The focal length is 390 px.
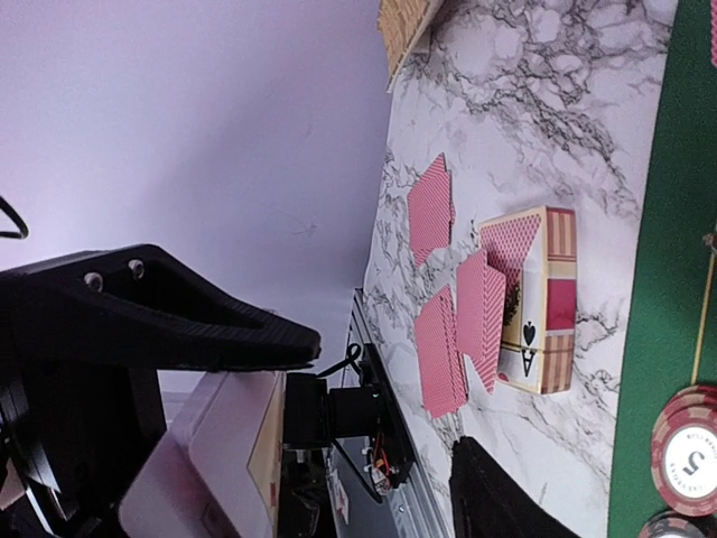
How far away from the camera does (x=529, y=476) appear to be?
0.184m

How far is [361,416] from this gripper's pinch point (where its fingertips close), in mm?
353

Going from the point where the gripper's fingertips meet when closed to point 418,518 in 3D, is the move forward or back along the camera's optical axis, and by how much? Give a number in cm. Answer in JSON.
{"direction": "back", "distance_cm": 3.3}

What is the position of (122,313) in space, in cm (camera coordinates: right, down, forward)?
(-5.3, 1.1, 7.9)

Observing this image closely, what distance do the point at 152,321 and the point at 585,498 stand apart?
7.74 inches

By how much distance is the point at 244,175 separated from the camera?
1.665 feet

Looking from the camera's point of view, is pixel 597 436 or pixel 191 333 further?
pixel 597 436

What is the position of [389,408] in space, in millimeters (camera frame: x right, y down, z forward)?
(46, 162, 418)

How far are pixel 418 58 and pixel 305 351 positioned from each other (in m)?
0.375

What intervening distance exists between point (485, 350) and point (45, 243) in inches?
25.04

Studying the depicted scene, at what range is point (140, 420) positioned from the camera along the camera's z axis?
0.407 feet

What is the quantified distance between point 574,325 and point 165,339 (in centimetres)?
17.4

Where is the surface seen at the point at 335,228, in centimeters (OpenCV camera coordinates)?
(-2.0, -5.6, 56.8)

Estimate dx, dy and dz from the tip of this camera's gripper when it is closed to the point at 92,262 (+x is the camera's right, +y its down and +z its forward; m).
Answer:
(-0.077, -0.053, 0.003)

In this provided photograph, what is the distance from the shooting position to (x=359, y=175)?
0.534m

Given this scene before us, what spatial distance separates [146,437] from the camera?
0.415 feet

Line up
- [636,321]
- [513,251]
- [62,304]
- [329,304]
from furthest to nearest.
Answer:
[329,304], [513,251], [636,321], [62,304]

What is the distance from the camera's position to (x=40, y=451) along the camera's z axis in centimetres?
7.6

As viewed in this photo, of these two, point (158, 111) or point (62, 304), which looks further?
point (158, 111)

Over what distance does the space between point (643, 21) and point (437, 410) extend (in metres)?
0.308

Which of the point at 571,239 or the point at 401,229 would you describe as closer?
the point at 571,239

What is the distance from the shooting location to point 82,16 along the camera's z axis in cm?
35.3

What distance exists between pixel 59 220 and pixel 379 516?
634 millimetres

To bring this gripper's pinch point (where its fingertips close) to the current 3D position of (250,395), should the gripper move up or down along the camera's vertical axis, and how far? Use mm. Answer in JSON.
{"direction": "up", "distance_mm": 20}

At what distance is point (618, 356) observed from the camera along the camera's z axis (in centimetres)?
13.6

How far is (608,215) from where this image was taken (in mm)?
145

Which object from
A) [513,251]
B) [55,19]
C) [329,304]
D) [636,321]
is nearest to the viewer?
[636,321]
